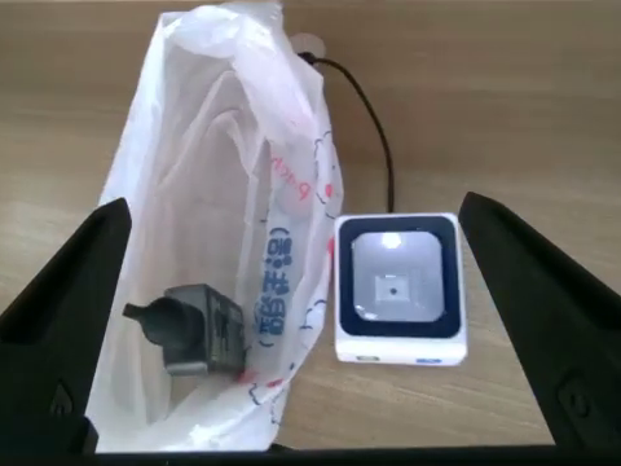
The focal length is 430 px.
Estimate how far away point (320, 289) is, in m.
0.332
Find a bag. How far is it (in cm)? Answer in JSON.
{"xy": [225, 176], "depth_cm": 43.6}
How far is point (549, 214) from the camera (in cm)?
37.1
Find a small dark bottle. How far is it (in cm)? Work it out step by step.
Pixel: (190, 321)
Opposite edges: (182, 286), (185, 374)
Apparent size = sqrt((185 - 182)^2 + (374 - 286)^2) = 88 px
Physical size ≈ 6.0 cm
Depth = focal length * physical size / apparent size = 430 * 6.0 / 88 = 29.3 cm
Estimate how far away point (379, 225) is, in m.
0.332
